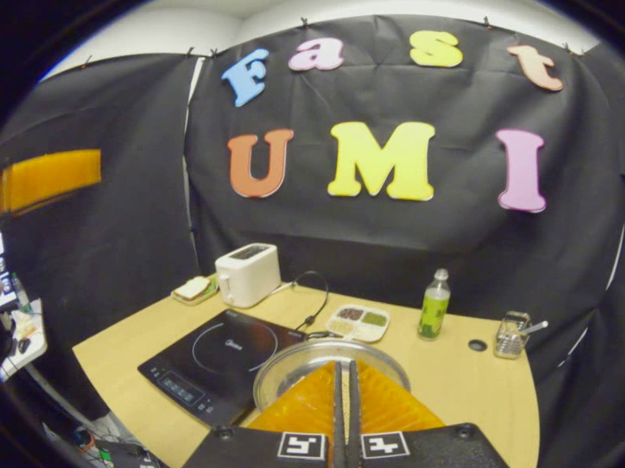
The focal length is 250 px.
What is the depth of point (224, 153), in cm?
92.4
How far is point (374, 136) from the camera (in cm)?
74.9
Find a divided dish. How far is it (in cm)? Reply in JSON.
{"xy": [357, 322], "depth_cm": 68.6}
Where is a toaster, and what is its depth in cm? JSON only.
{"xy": [247, 274], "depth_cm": 71.0}
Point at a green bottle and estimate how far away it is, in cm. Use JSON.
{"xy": [434, 304], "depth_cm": 57.6}
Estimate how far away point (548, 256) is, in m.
0.644
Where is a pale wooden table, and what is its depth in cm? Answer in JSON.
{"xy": [466, 385], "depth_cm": 45.3}
